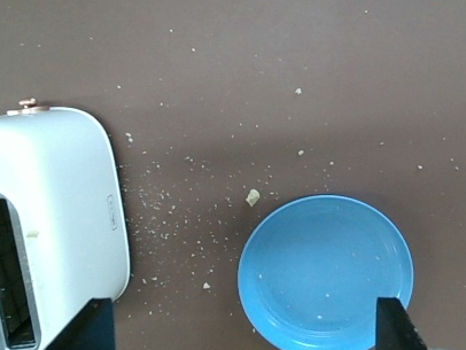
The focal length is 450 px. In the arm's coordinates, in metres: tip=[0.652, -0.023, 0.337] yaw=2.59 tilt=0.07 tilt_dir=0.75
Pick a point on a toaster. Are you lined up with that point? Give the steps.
Toaster: at (26, 177)
Spot straight below the gripper: (271, 146)
Offset right in the picture ≈ -0.188 m
Offset up in the picture ≈ 0.008 m (measured parallel to the ground, though from here the point appears below the landing spot)
Picture right, in the arm's axes = (cos(yaw), sin(yaw)) = (cos(2.59), sin(2.59)) = (-0.852, 0.524)
Picture up, in the arm's axes = (-sin(yaw), cos(yaw)) = (-0.524, -0.852)
Move = offset right × picture right + offset up × picture up = -0.188 × (-0.852, 0.524) + 0.008 × (-0.524, -0.852) = (0.156, -0.105) m
New position = tip + move = (0.652, -0.023) + (0.156, -0.105) = (0.808, -0.128) m
Length of the move = √(0.156² + (-0.105)²) = 0.188 m
Lined up (within 0.02 m)? 0.188 ≥ 0.02, so no
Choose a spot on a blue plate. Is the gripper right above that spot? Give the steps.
Blue plate: at (323, 255)
Spot straight below the gripper: (271, 146)
Offset right in the picture ≈ 0.057 m
Offset up in the picture ≈ -0.128 m
Picture right, in the arm's axes = (cos(yaw), sin(yaw)) = (cos(2.59), sin(2.59)) = (-0.852, 0.524)
Picture up, in the arm's axes = (-sin(yaw), cos(yaw)) = (-0.524, -0.852)
Move = offset right × picture right + offset up × picture up = 0.057 × (-0.852, 0.524) + (-0.128) × (-0.524, -0.852) = (0.019, 0.139) m
New position = tip + move = (0.652, -0.023) + (0.019, 0.139) = (0.671, 0.116) m
Length of the move = √(0.019² + 0.139²) = 0.140 m
Lined up (within 0.02 m)? 0.140 ≥ 0.02, so no
